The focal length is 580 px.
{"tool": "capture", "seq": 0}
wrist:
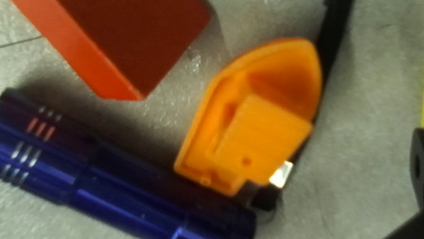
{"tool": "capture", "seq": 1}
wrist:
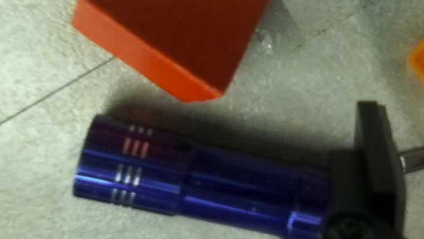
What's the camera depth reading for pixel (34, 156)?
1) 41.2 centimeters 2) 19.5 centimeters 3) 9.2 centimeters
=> 2
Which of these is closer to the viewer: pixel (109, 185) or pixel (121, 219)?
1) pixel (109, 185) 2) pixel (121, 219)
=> 1
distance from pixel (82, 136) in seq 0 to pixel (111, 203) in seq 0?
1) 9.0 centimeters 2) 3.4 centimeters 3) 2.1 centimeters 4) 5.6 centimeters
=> 3
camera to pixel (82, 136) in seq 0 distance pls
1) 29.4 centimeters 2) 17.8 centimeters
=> 2
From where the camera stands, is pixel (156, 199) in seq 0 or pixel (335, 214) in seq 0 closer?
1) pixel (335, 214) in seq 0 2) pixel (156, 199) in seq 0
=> 2
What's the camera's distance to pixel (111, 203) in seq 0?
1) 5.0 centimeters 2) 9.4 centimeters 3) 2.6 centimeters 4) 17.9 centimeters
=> 4
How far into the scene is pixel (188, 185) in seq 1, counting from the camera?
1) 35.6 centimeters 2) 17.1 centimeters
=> 2
